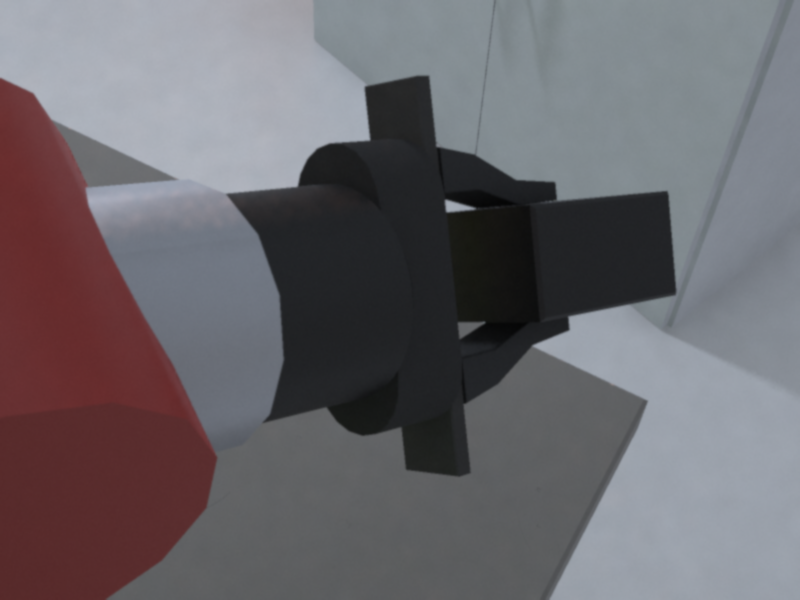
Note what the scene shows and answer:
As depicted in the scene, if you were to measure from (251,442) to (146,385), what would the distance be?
1.061 ft

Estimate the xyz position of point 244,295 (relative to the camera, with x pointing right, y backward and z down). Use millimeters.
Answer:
(-37, -300, -1)

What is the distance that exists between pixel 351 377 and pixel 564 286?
0.089m

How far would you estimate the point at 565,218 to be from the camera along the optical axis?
1.298 feet

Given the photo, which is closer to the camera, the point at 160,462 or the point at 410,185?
the point at 160,462

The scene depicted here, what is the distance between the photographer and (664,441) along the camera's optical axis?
160.1 cm

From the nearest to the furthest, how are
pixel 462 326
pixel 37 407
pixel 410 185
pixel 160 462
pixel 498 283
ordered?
pixel 37 407 < pixel 160 462 < pixel 410 185 < pixel 498 283 < pixel 462 326

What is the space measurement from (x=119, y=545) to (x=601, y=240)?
193mm

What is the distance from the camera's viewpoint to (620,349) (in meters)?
1.679

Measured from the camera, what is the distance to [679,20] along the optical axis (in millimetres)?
1353

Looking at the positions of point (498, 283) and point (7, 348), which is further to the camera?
point (498, 283)

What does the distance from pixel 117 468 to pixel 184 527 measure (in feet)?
0.127

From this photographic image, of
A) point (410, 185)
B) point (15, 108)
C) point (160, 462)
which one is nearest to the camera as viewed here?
point (160, 462)

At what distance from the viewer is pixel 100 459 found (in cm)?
25.2

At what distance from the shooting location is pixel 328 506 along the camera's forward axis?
55.5 cm

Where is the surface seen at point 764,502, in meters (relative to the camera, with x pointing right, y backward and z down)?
(0.446, -1.556, 0.248)

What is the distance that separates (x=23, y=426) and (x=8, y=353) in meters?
0.015

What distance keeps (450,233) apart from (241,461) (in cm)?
20.0

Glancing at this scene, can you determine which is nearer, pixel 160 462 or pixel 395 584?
pixel 160 462

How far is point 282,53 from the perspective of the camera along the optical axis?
197.8 cm

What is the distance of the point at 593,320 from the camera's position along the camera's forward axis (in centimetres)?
170.5

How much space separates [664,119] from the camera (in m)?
1.459

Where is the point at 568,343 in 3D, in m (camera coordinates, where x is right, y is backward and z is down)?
(0.223, -1.682, 0.058)
